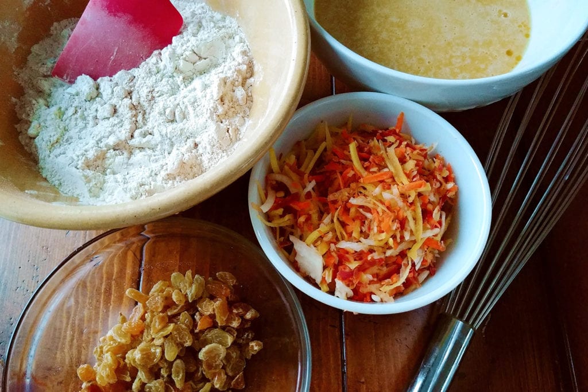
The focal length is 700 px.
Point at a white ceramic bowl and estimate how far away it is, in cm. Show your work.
Position in the image: (423, 132)
Opposite edges: (289, 122), (480, 252)
Size in pixels = sqrt((480 - 289)**2 + (252 - 122)**2) = 231 px
True size ~ 14.6 cm
Depth = focal length * true size / size in pixels = 700 * 14.6 / 231 = 44.2 cm
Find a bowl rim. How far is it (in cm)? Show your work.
Position in the image: (362, 305)
Opposite edges: (260, 245), (489, 190)
Size in pixels = sqrt((489 - 260)**2 + (245 - 190)**2) = 236 px
True size ~ 14.2 cm
Depth = focal length * true size / size in pixels = 700 * 14.2 / 236 = 42.1 cm
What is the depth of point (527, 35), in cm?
47.1
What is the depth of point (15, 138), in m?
0.431
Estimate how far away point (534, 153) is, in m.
0.490
